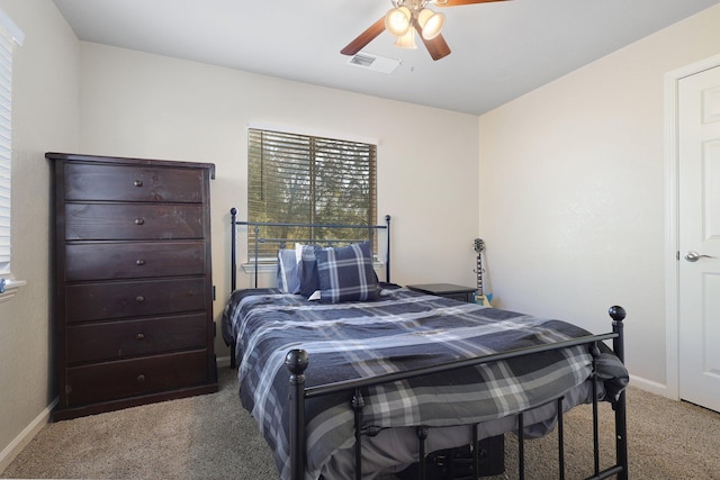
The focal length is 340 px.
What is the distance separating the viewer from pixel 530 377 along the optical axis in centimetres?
118

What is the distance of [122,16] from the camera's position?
2.15 m

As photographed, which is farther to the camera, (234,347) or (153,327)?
(234,347)

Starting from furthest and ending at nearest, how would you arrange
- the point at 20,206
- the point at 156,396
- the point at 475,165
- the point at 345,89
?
the point at 475,165
the point at 345,89
the point at 156,396
the point at 20,206

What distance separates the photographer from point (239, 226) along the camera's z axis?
284 centimetres

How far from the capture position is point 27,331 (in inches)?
68.5

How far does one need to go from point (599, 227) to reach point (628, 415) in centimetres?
136

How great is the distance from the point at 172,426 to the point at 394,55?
2.85m

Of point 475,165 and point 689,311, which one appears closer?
point 689,311

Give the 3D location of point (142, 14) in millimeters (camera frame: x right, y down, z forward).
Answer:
(-1362, -1415, 2135)

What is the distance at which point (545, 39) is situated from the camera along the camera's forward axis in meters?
2.42

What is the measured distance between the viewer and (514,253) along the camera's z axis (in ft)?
11.4

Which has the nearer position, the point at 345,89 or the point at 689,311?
the point at 689,311

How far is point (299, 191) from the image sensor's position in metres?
3.06

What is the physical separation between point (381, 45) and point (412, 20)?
28.2 inches

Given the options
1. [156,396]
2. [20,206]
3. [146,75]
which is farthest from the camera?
[146,75]

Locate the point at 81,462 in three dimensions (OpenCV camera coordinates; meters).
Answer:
(-1.27, 1.02, 1.56)

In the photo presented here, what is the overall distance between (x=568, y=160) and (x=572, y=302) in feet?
4.03

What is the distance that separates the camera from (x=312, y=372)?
3.32 ft

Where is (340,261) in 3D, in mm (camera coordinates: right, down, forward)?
(-137, 149, 2381)

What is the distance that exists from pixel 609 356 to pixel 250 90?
302 cm

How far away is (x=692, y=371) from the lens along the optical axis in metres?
2.16

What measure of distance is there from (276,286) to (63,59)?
208 centimetres
